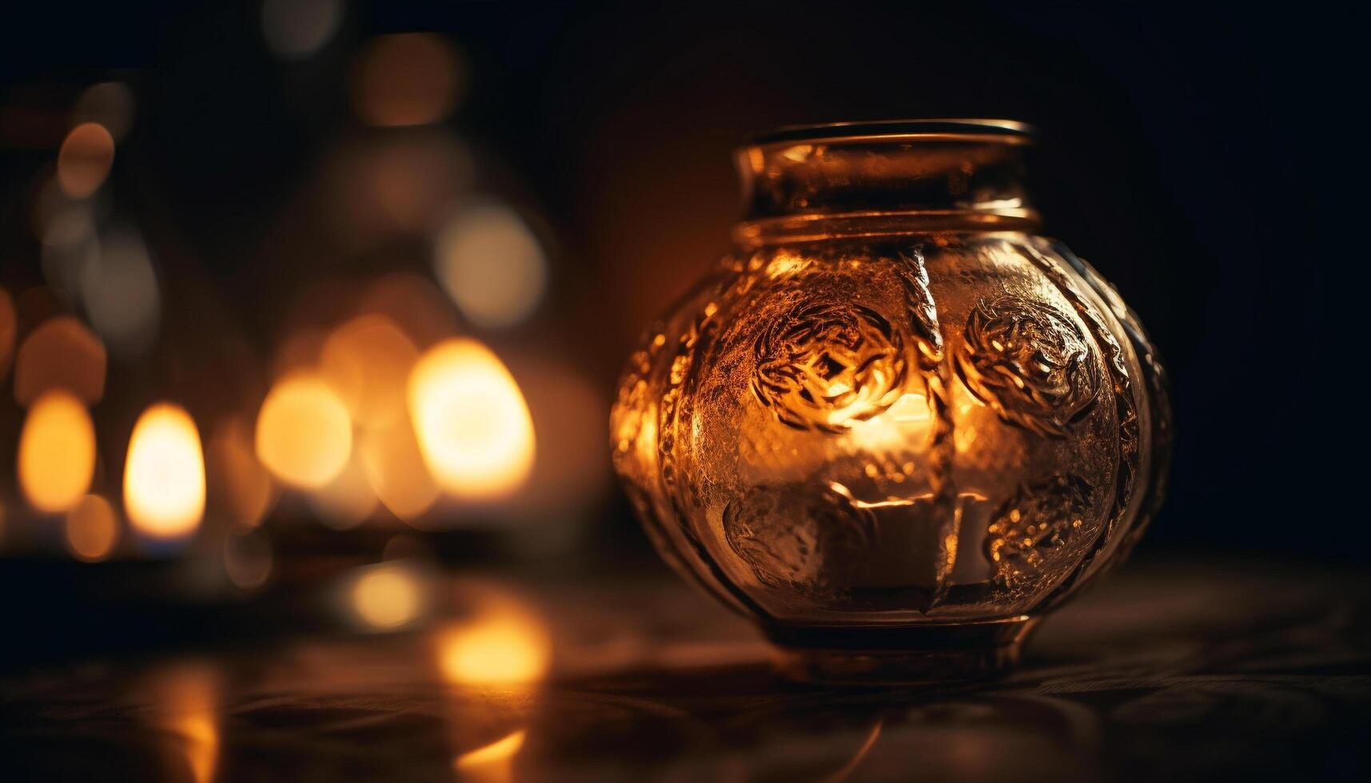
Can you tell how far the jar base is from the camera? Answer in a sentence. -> The jar base lies at roughly 41.9 centimetres from the camera.
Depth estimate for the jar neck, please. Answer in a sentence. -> The camera sees the jar neck at a depth of 41.9 centimetres.
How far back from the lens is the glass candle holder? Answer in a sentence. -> The glass candle holder lies at roughly 40.4 centimetres from the camera.
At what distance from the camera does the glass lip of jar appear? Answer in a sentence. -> The distance from the camera to the glass lip of jar is 41.5 centimetres.
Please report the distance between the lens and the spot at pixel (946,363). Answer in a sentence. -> The spot at pixel (946,363) appears at a camera distance of 40.6 centimetres.
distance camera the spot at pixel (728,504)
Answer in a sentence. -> The range from the camera to the spot at pixel (728,504) is 41.1 centimetres.
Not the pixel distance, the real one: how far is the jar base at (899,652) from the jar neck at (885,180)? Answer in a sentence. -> The 3D distance between the jar base at (899,652) and the jar neck at (885,180) comes to 8.5 centimetres.
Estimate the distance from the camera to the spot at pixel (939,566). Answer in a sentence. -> From the viewpoint of this photo, the spot at pixel (939,566) is 40.4 centimetres away.
